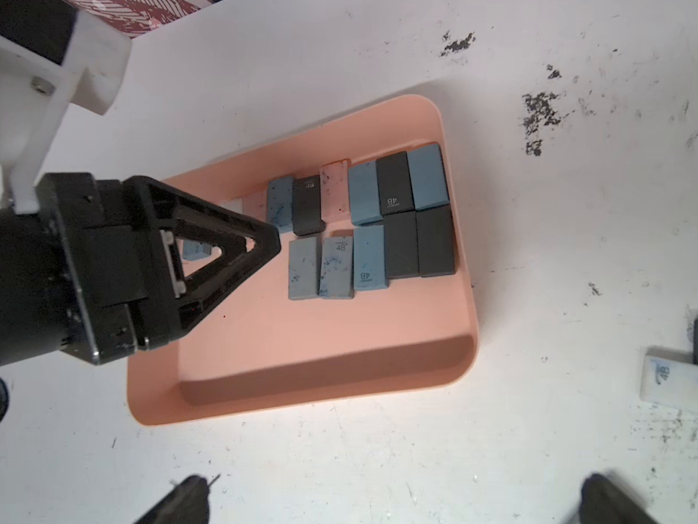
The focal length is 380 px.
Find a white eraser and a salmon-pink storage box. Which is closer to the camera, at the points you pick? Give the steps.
White eraser: pixel (682, 386), depth ≈ 21.0 cm
Salmon-pink storage box: pixel (273, 350), depth ≈ 30.1 cm
Compare the depths: 21.0 < 30.1
Closer: white eraser
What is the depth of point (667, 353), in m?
0.223
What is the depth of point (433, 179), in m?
0.277
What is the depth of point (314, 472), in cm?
27.4
